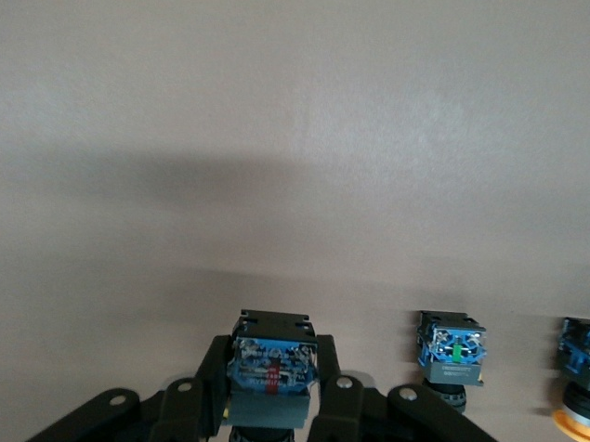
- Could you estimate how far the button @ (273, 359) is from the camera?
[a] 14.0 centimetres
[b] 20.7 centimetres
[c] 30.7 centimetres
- [a] 14.0 centimetres
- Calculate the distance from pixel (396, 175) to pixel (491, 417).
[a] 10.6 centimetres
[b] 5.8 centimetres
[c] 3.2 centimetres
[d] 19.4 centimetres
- [d] 19.4 centimetres
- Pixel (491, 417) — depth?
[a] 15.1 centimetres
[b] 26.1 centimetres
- [b] 26.1 centimetres
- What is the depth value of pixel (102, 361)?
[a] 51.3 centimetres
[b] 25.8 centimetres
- [b] 25.8 centimetres
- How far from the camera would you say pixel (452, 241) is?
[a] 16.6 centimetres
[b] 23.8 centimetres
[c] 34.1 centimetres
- [b] 23.8 centimetres
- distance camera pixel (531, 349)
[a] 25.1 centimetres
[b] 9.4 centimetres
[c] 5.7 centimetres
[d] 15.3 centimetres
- [a] 25.1 centimetres
